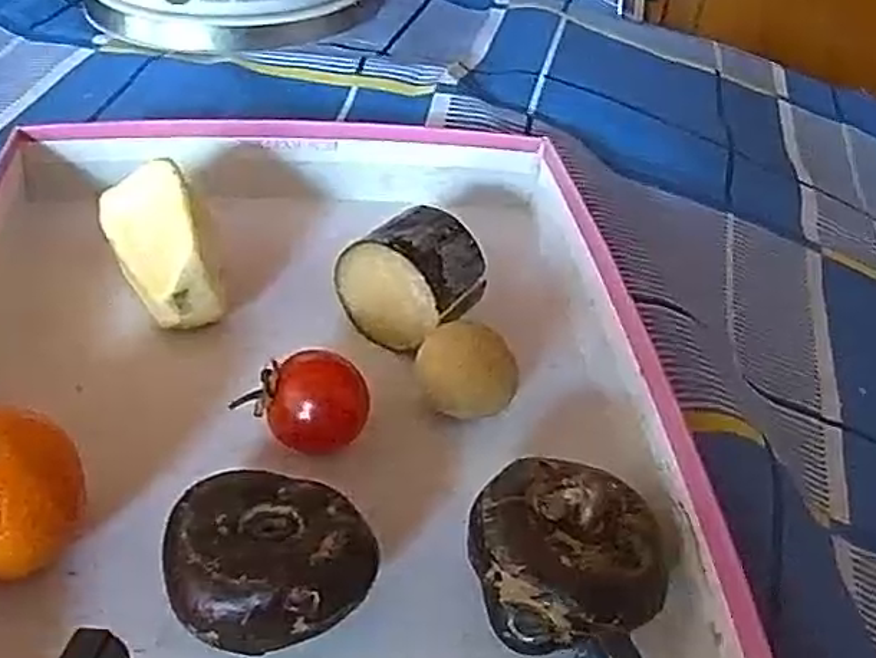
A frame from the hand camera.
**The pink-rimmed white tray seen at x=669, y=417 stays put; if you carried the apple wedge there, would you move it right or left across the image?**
right

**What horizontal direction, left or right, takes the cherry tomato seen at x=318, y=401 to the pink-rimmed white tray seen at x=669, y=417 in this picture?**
right

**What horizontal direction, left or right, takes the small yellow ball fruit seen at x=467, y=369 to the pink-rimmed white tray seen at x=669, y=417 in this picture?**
right

